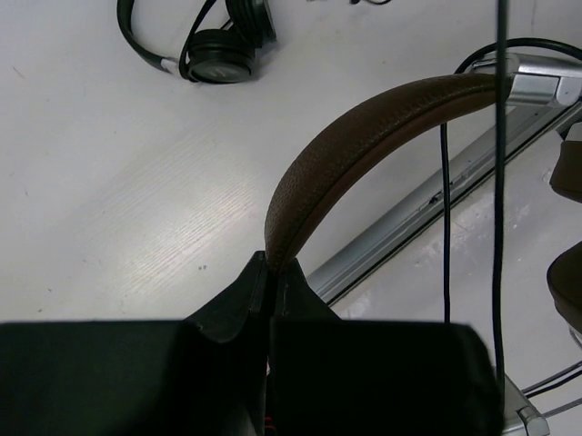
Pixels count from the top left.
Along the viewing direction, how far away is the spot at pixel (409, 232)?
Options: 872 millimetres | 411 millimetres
411 millimetres
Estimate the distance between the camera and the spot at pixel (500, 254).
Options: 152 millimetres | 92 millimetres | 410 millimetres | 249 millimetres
410 millimetres
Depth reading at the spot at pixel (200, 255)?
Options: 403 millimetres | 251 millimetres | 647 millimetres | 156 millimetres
403 millimetres
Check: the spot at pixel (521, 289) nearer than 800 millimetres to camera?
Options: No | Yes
Yes
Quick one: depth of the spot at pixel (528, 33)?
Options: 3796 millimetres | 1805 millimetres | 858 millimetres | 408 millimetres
408 millimetres
